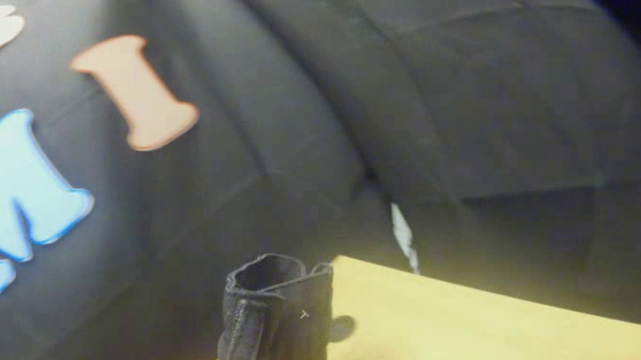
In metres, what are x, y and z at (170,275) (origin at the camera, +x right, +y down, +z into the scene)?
(-0.288, 0.207, 0.513)

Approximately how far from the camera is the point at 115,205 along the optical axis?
0.470m

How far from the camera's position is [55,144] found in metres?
0.418

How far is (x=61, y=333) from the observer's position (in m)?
0.356

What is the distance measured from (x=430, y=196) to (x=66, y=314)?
2.664ft

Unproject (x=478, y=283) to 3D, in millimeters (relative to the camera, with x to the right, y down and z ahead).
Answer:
(429, 269, 685)

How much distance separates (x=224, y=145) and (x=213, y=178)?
8.5 cm

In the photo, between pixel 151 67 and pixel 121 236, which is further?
pixel 151 67

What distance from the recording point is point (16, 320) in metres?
0.304

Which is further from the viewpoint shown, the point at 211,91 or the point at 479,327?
the point at 211,91

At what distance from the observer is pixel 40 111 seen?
1.335 feet

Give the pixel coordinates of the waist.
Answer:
(271, 306)

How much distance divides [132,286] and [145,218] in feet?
0.515

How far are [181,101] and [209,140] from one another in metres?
0.116

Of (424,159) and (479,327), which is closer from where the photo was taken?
(479,327)

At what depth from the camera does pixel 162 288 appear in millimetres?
499

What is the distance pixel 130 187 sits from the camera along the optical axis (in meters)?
0.496

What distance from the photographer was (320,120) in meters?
0.716
